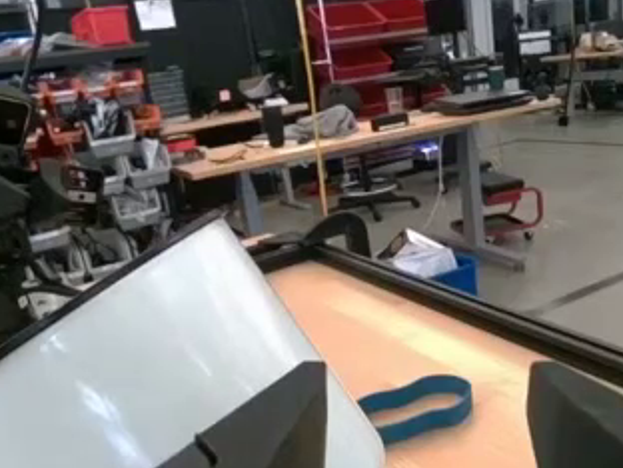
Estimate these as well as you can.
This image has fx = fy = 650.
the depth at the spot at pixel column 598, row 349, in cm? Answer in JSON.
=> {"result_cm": 45.7}
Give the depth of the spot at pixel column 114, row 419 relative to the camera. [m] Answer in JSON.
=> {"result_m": 0.150}
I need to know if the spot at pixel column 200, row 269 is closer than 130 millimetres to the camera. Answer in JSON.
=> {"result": false}
